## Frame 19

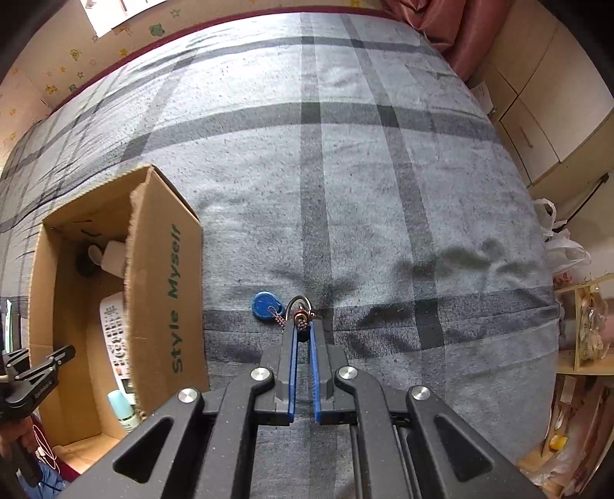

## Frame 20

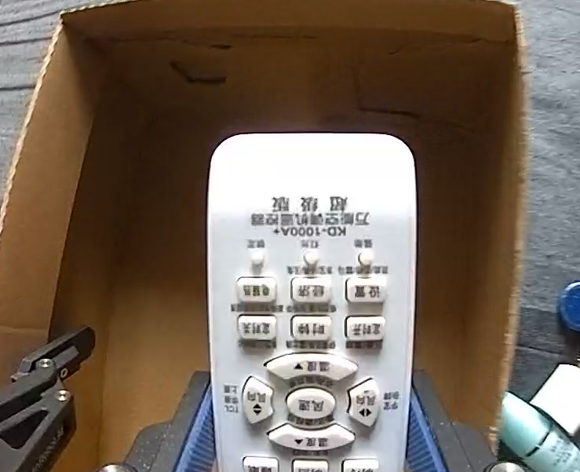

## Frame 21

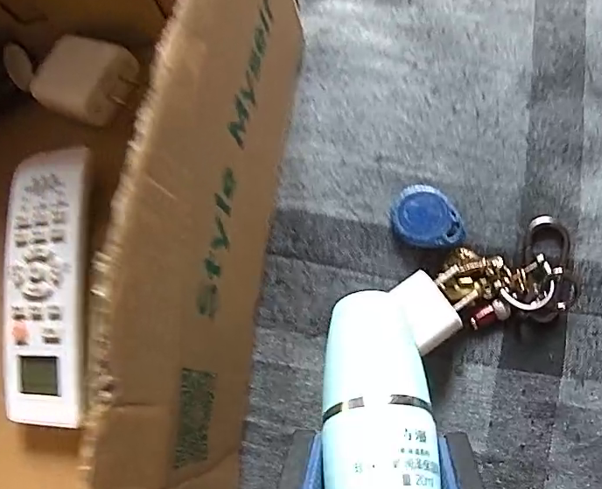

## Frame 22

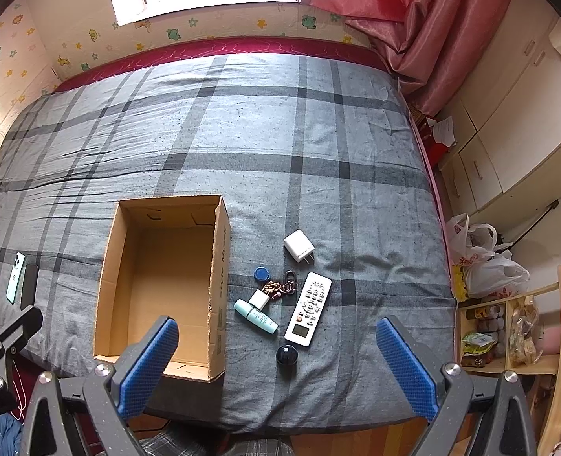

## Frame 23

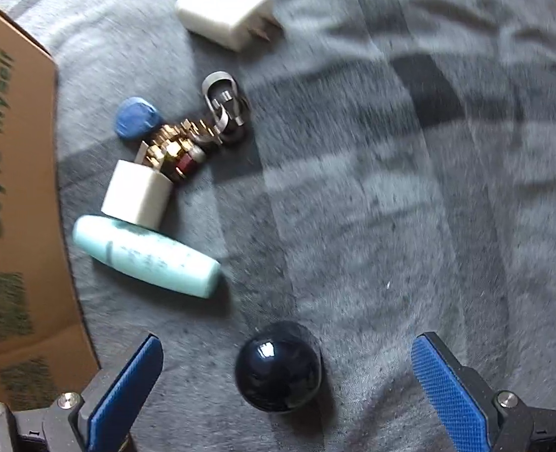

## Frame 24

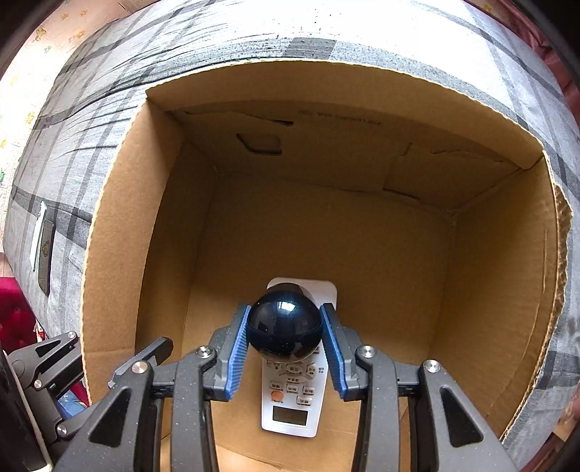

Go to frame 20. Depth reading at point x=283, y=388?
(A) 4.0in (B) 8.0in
(A)
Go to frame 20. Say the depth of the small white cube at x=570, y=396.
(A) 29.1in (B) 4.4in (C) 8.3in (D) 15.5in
(C)
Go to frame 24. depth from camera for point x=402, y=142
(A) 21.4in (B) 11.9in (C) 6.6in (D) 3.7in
(D)
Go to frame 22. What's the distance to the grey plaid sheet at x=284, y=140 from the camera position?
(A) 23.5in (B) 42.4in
(A)
